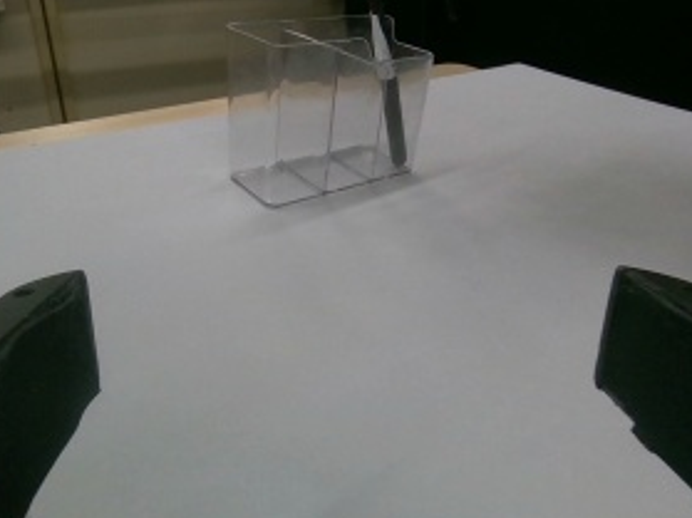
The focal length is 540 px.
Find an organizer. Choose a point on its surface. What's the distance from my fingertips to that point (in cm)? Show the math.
Where the fingertips would meet: pixel (339, 291), depth: about 11.4 cm
Organizer: pixel (326, 100), depth: about 32.2 cm
Forward = object depth - fingertip depth = 32.2 - 11.4 = 20.8 cm
Right of the fingertips: about 1.0 cm
Down from the fingertips: about -10.0 cm
Distance = sqrt(forward^2 + right^2 + down^2) = sqrt(20.8^2 + 1.0^2 + (-10.0)^2) = 23.1 cm
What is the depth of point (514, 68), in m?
0.682
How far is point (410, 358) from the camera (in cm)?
23.7
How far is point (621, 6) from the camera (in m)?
1.018
